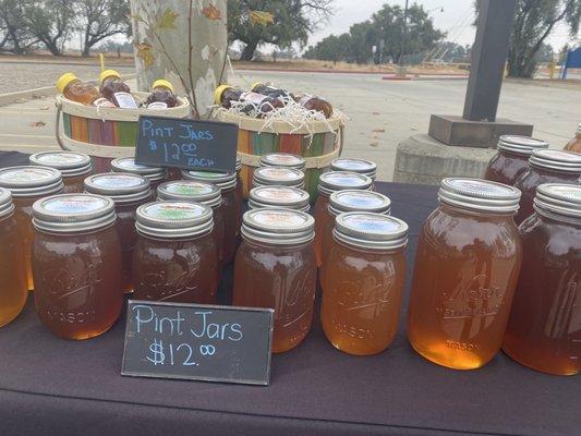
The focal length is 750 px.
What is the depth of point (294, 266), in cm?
72.0
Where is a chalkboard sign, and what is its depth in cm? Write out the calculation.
Position in the image: (197, 342)
Endpoints: (125, 338), (270, 347)
Span in pixels = √((270 - 125)² + (347 - 338)²) = 145 px
True span ≈ 13.6 cm
Distance = focal length × true span / span in pixels = 750 × 13.6 / 145 = 70.3 cm
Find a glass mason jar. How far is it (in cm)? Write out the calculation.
Position in the image: (464, 275)
Endpoints: (449, 366), (482, 181)
Span in pixels = √((482 - 449)² + (366 - 181)²) = 188 px
True span ≈ 17.5 cm
Distance = focal length × true span / span in pixels = 750 × 17.5 / 188 = 69.8 cm
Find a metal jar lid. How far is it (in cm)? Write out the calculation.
Position in the image: (73, 213)
Endpoints: (33, 215), (113, 212)
Span in pixels = √((113 - 33)² + (215 - 212)²) = 80 px
True span ≈ 7.6 cm
Distance = focal length × true span / span in pixels = 750 × 7.6 / 80 = 71.2 cm
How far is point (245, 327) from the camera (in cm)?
70.1
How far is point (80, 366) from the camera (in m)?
0.69
